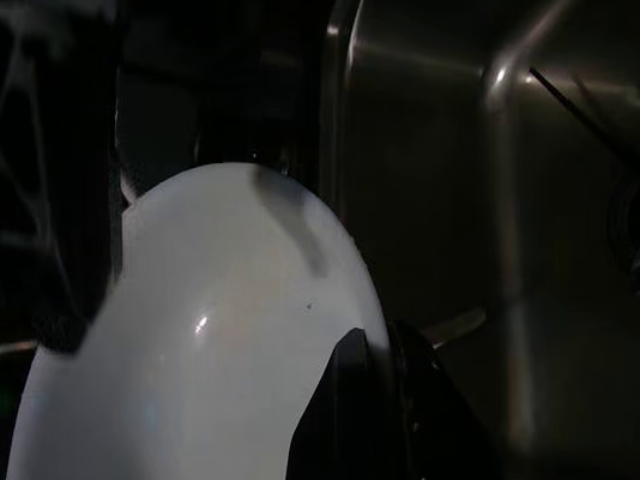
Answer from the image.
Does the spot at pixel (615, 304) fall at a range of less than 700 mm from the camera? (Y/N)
Y.
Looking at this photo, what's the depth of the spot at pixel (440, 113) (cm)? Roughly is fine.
50 cm.
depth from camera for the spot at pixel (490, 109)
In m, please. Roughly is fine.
0.51 m.
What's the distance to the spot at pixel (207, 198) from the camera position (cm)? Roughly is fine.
15 cm.
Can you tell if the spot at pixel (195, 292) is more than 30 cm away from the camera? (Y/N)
N.
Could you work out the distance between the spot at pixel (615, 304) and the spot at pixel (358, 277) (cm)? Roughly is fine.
35 cm.
